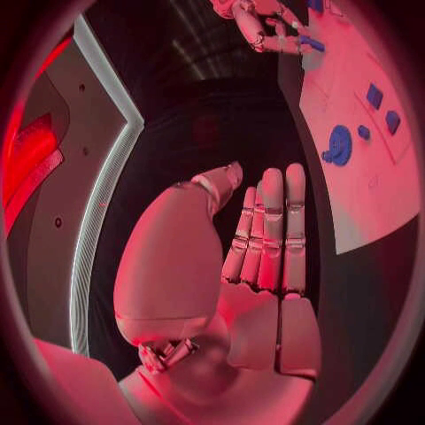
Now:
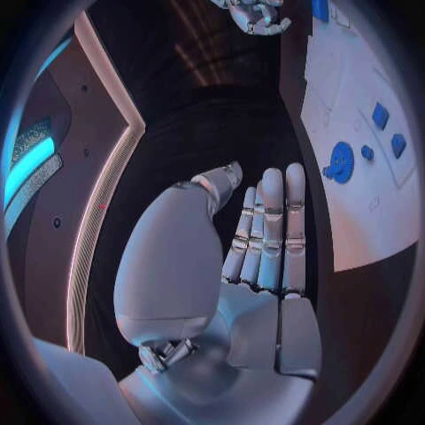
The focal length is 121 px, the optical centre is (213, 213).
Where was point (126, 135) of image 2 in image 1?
[124, 132]
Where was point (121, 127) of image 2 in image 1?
[120, 124]
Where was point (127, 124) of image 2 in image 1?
[125, 121]
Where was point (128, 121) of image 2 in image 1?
[127, 118]
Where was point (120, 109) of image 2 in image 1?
[119, 107]
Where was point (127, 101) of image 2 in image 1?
[125, 98]
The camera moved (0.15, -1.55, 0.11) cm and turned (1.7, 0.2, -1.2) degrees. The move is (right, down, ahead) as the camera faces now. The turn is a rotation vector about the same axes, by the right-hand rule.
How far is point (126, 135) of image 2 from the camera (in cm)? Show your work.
Same point in image 1: (124, 132)
Lens distortion: too large to triangulate
Depth by eye ≈ 124.4 cm
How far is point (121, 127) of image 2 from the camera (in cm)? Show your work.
Same point in image 1: (120, 124)
Lens distortion: too large to triangulate
Depth by eye ≈ 121.0 cm
